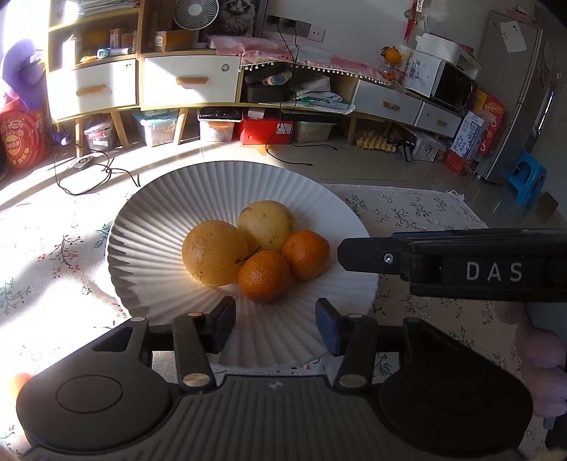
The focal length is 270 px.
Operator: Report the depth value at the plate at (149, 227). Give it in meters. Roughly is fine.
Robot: 0.19 m
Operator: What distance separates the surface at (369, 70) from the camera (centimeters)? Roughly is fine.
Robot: 97 cm
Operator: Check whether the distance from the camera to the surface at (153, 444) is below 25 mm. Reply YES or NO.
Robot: NO
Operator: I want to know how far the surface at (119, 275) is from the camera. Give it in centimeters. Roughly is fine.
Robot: 14 cm
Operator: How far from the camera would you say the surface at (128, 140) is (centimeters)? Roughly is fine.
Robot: 91 cm
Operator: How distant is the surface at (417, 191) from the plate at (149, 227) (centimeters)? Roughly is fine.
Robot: 39 cm
